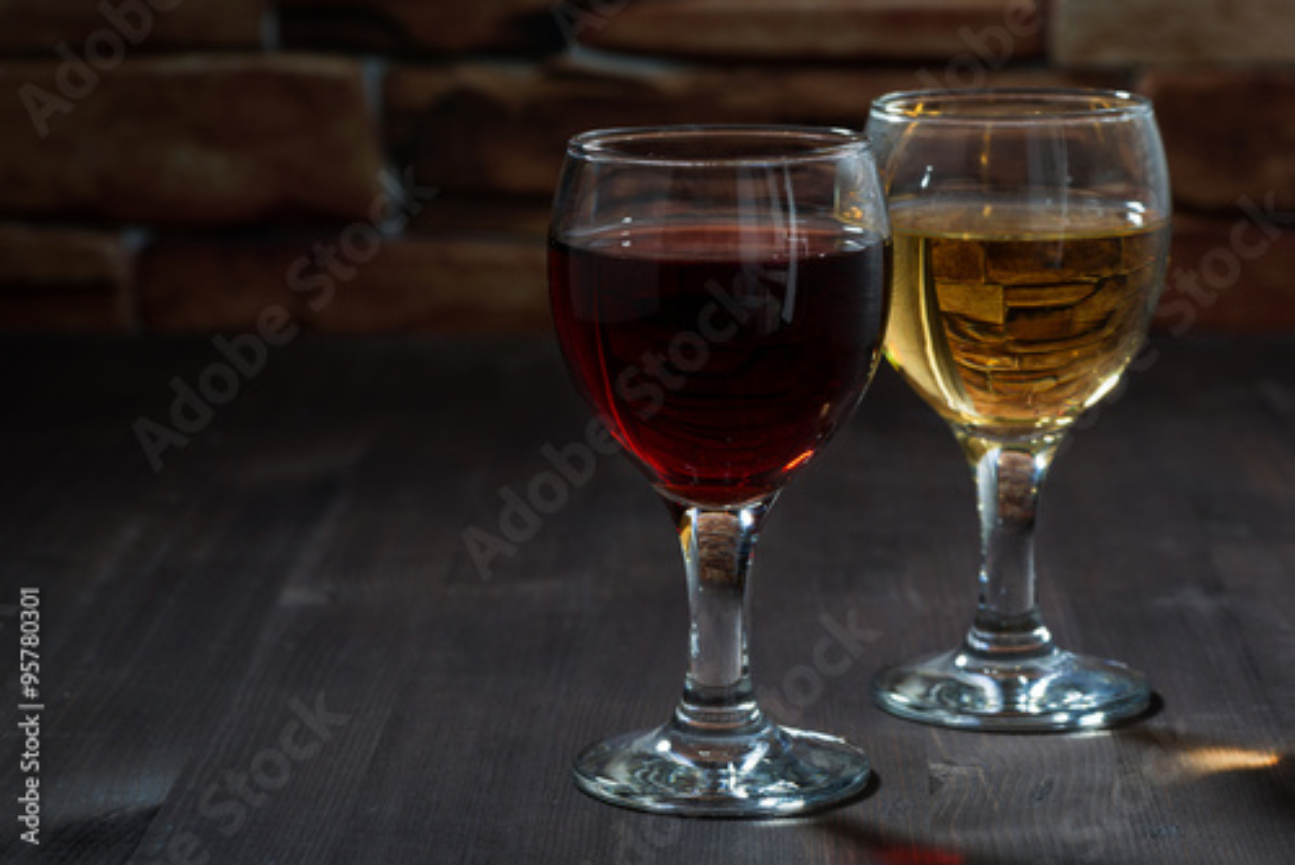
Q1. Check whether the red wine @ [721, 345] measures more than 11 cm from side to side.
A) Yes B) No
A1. B

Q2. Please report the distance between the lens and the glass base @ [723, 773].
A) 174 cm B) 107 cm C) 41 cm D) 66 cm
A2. D

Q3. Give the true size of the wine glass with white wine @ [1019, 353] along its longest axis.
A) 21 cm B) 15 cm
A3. B

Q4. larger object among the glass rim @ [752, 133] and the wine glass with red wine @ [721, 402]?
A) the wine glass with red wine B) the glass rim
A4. A

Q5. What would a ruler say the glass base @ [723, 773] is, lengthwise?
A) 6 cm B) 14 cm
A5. A

